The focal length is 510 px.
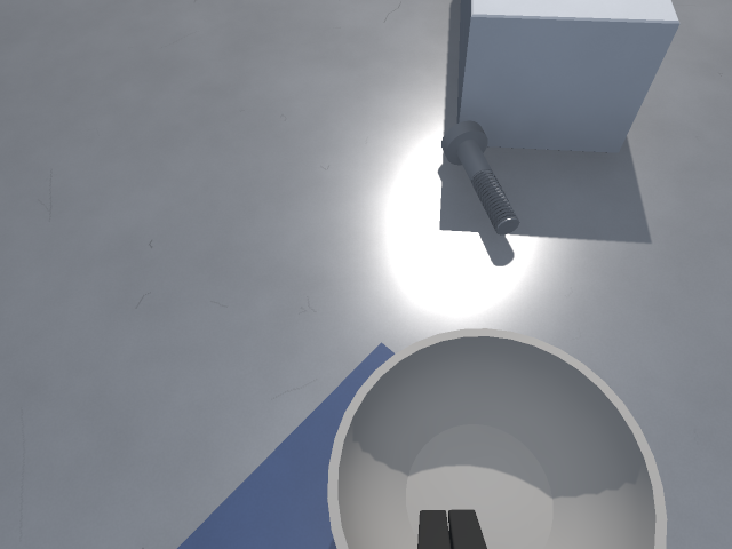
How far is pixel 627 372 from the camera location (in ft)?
0.659

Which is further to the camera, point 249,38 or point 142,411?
point 249,38

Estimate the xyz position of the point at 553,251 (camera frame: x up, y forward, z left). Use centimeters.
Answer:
(1.1, 23.5, -8.8)

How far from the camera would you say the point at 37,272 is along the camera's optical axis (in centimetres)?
24.7

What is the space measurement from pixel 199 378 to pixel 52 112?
0.206 m

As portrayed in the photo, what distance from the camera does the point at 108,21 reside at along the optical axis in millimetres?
362

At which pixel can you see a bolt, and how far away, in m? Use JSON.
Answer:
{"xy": [488, 190], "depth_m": 0.237}

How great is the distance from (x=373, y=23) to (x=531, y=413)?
27.9 centimetres

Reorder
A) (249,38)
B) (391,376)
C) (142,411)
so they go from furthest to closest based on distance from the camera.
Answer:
(249,38)
(142,411)
(391,376)

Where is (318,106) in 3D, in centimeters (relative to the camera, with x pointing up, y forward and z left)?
(9.8, 30.1, 2.7)

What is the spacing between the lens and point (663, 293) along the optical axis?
219mm

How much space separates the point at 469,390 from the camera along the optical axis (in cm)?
18.7

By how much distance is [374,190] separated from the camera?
0.263 m

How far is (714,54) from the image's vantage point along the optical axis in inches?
12.12

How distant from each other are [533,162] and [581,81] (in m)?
0.047

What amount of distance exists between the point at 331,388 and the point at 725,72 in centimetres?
30.2

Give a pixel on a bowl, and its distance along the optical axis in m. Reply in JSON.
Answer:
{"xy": [493, 450], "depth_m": 0.184}

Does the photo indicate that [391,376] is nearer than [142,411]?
Yes

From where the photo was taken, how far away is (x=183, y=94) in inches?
12.35
